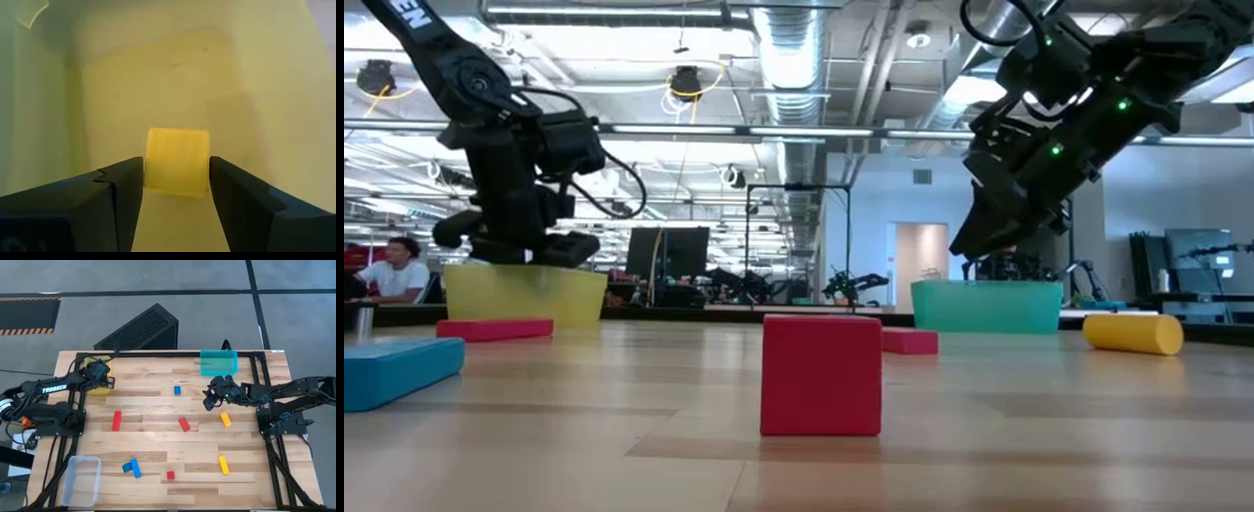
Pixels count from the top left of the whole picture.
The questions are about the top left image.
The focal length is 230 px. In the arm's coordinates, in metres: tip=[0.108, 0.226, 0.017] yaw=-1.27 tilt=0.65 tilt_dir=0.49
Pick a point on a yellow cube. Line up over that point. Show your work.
Yellow cube: at (176, 160)
Where the gripper would land: (176, 168)
Error right in the picture ~ 0.000 m
Error up in the picture ~ 0.003 m
Picture right, in the arm's axes = (cos(yaw), sin(yaw)) = (cos(-1.27), sin(-1.27)) = (0.296, -0.955)
Picture up, in the arm's axes = (-sin(yaw), cos(yaw)) = (0.955, 0.296)
Move = error right * picture right + error up * picture up = 0.000 * (0.296, -0.955) + 0.003 * (0.955, 0.296) = (0.003, 0.001) m
New position = tip + move = (0.108, 0.226) + (0.003, 0.001) = (0.111, 0.227) m
Length of the move = sqrt(0.003**2 + 0.001**2) = 0.003 m
Lined up before moving (within 0.02 m)? 0.003 < 0.02, so yes
